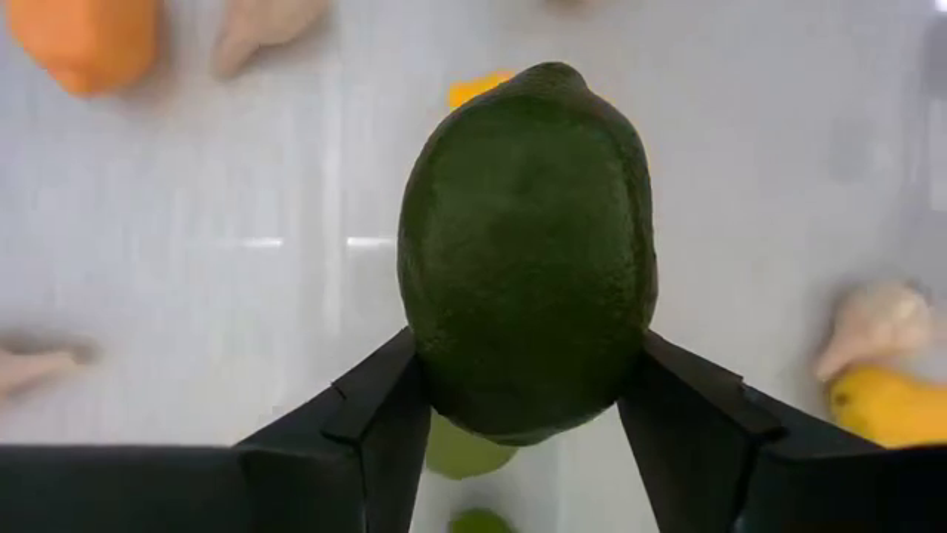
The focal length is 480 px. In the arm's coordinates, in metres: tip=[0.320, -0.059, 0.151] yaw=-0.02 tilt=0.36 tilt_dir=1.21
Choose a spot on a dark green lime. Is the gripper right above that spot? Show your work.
Dark green lime: pixel (527, 253)
Going straight down, the gripper lands at: (521, 354)
Offset right in the picture ≈ -0.004 m
Offset up in the picture ≈ 0.022 m
Picture right, in the arm's axes = (cos(yaw), sin(yaw)) = (cos(-0.02), sin(-0.02)) = (1.000, -0.020)
Picture up, in the arm's axes = (-sin(yaw), cos(yaw)) = (0.020, 1.000)
Move = offset right × picture right + offset up × picture up = -0.004 × (1.000, -0.020) + 0.022 × (0.020, 1.000) = (-0.004, 0.022) m
Target = tip + move = (0.320, -0.059) + (-0.004, 0.022) = (0.316, -0.037) m
Length of the move = √((-0.004)² + 0.022²) = 0.022 m
Lined up (within 0.02 m)? 0.022 ≥ 0.02, so no
